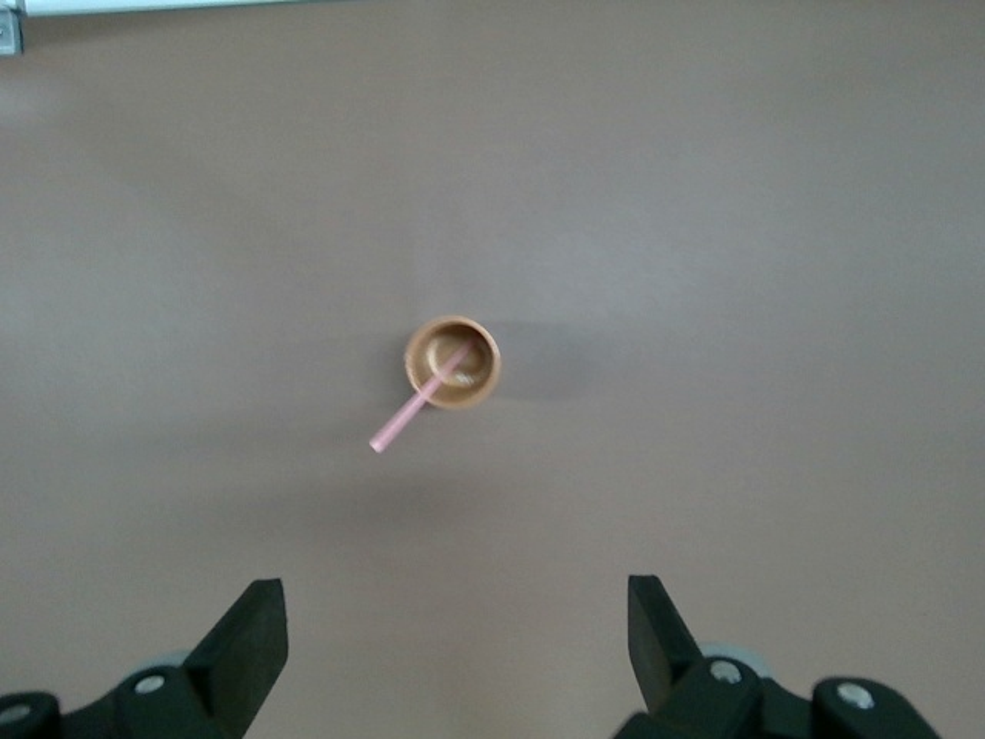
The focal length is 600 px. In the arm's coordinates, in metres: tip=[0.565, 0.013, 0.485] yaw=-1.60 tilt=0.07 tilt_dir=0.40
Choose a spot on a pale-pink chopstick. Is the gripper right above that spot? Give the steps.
Pale-pink chopstick: at (422, 396)
Going straight down, the gripper lands at: (495, 404)
Gap right in the image ≈ -0.070 m
Gap up in the image ≈ 0.013 m
Image right, in the arm's axes = (cos(yaw), sin(yaw)) = (cos(-1.60), sin(-1.60)) = (-0.029, -1.000)
Image up, in the arm's axes = (-sin(yaw), cos(yaw)) = (1.000, -0.029)
Move = gap right * image right + gap up * image up = -0.070 * (-0.029, -1.000) + 0.013 * (1.000, -0.029) = (0.015, 0.070) m
Target = tip + move = (0.565, 0.013) + (0.015, 0.070) = (0.580, 0.083) m
Distance to move = sqrt(0.015^2 + 0.070^2) = 0.072 m
Lined up (within 0.02 m)? 0.072 >= 0.02, so no
